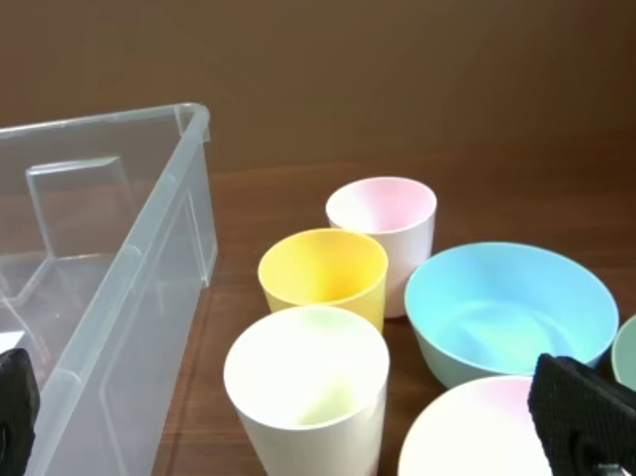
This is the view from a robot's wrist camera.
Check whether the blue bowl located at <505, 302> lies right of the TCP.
Yep.
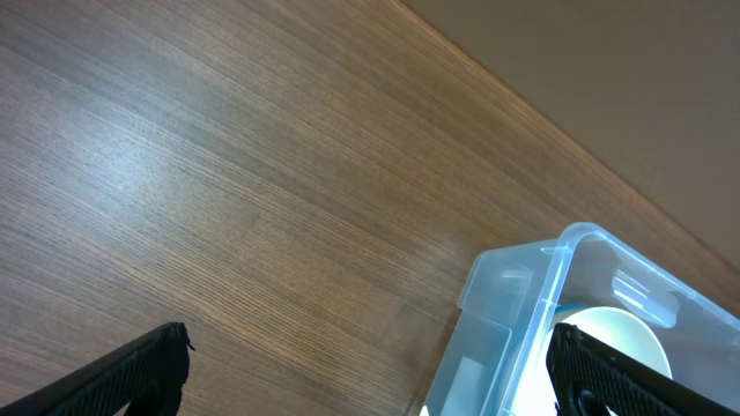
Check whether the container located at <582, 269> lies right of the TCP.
Yep.
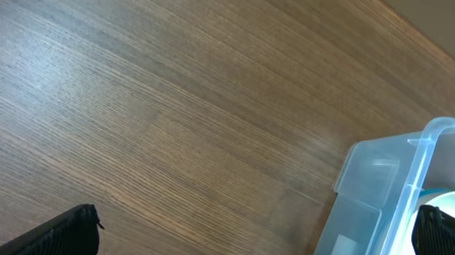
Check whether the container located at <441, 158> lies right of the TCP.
Yep.
